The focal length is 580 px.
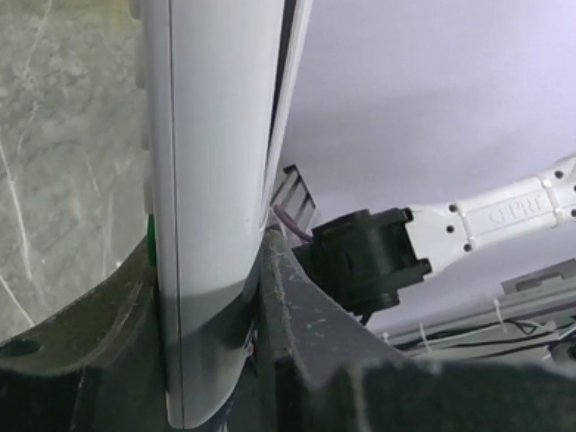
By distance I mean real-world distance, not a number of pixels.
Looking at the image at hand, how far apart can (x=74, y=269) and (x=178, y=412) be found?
0.240 m

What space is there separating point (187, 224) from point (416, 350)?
812 millimetres

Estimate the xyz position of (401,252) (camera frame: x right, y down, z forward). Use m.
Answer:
(0.095, 0.030, 0.500)

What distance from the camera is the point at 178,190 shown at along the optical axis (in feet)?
0.289

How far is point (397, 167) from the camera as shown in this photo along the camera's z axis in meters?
0.806

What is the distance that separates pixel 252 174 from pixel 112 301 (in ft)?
0.105

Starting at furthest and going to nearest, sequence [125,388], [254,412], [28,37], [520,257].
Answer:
[520,257]
[254,412]
[28,37]
[125,388]

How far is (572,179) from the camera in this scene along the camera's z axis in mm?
515

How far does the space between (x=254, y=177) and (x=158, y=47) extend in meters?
0.028

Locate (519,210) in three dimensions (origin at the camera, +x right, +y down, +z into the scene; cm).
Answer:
(19.7, -0.6, 51.1)

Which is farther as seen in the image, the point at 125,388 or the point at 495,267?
the point at 495,267

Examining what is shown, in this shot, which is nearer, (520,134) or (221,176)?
(221,176)

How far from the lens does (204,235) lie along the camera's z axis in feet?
0.311

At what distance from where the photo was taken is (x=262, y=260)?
120 millimetres

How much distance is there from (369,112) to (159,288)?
27.94 inches

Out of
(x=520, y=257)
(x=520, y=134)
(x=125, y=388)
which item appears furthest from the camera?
(x=520, y=257)

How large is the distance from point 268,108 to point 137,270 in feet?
0.152

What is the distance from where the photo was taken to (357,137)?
2.626 feet

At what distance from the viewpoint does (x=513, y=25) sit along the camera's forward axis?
0.712 m

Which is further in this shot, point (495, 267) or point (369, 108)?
point (495, 267)

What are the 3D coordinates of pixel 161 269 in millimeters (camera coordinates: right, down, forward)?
(-22, 9, 101)

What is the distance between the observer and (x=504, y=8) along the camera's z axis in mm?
706

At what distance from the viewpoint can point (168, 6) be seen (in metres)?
0.069
